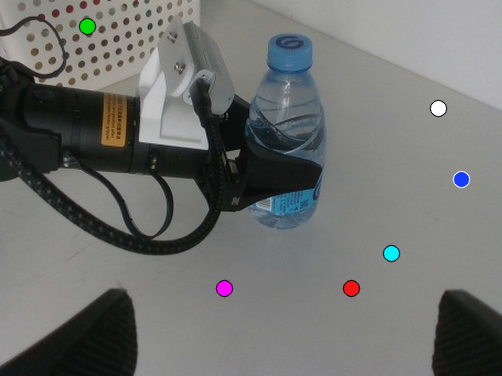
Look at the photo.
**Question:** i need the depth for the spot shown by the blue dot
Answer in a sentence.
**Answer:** The range from the camera to the spot shown by the blue dot is 0.50 metres.

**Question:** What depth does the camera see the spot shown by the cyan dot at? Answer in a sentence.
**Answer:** The photo places the spot shown by the cyan dot at a depth of 0.43 metres.

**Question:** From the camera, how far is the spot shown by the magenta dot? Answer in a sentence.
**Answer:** The depth of the spot shown by the magenta dot is 0.40 metres.

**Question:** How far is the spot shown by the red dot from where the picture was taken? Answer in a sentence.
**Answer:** The photo places the spot shown by the red dot at a depth of 0.40 metres.

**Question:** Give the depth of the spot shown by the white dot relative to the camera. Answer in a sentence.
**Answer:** From the viewpoint of this photo, the spot shown by the white dot is 0.59 metres away.

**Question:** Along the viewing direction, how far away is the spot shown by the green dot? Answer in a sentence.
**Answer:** Relative to the camera, the spot shown by the green dot sits at a depth of 0.54 metres.

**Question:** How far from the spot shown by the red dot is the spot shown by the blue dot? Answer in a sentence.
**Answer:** The distance separating the spot shown by the blue dot and the spot shown by the red dot is roughly 0.18 metres.

